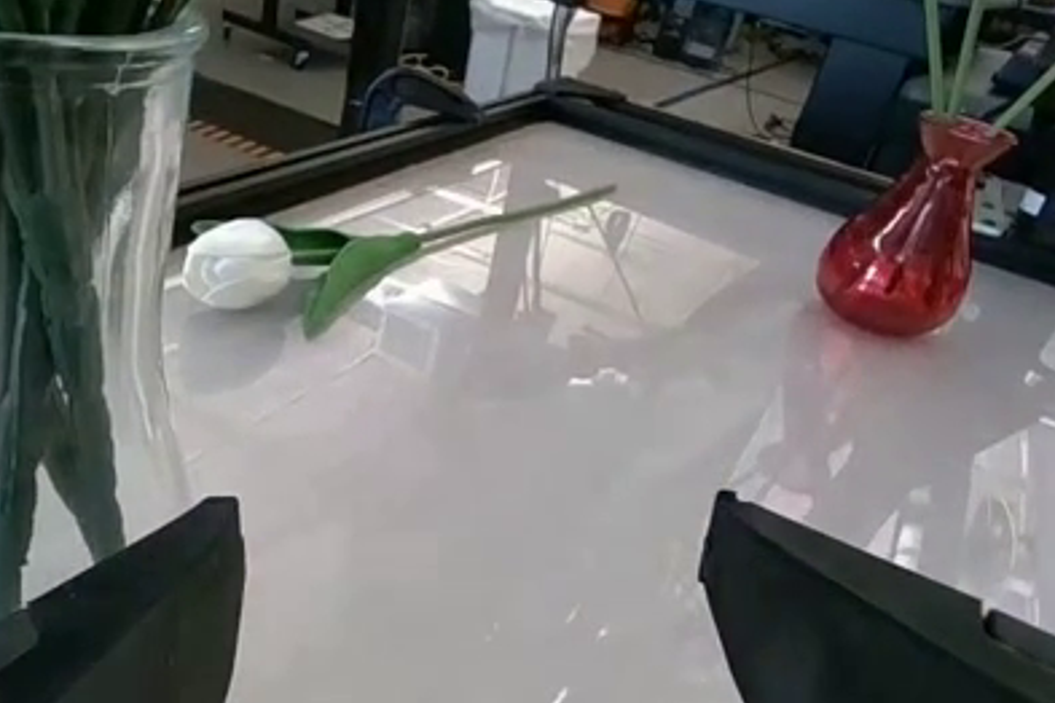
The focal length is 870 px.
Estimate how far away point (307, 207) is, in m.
0.45
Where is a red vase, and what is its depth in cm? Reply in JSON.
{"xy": [897, 258], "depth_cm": 41.6}
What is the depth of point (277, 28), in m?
3.95
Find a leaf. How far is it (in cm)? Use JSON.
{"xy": [374, 256], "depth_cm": 38.7}
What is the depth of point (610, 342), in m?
0.38
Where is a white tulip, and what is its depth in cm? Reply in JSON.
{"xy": [237, 277], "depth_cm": 32.5}
